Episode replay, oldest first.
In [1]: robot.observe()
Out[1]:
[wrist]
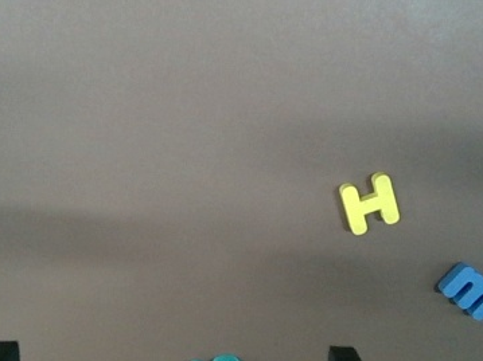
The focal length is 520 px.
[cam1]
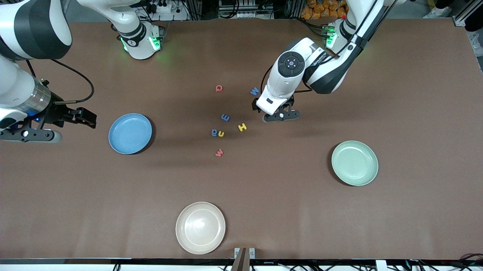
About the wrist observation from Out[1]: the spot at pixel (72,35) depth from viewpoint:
278mm
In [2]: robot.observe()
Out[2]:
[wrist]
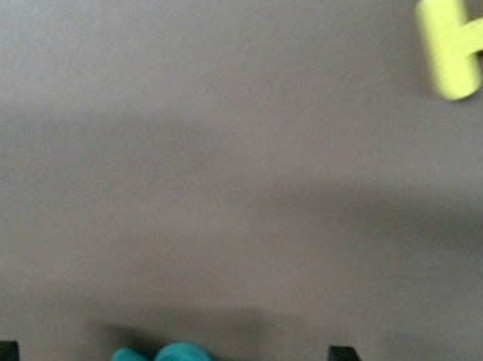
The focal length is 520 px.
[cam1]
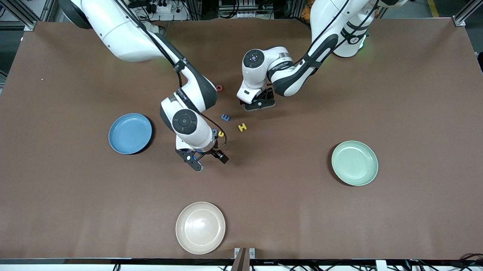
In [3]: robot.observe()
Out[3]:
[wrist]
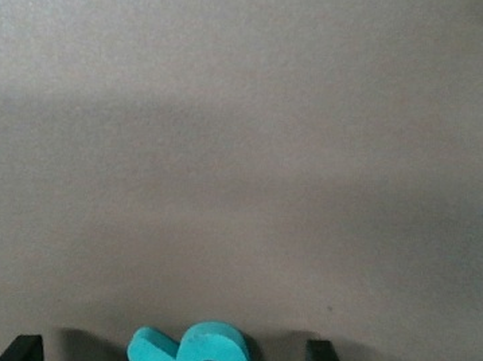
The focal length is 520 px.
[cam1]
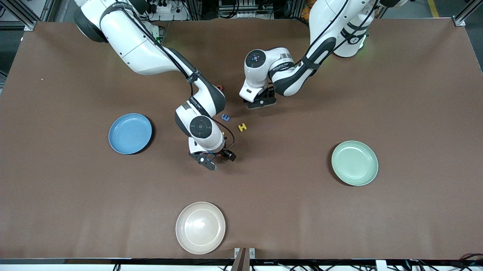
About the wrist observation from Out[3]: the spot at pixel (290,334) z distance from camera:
152mm
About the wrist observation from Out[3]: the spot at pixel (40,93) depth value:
140mm
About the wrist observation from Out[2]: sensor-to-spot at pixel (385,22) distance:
157mm
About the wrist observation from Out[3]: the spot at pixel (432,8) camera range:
134mm
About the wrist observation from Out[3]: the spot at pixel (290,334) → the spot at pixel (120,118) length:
78mm
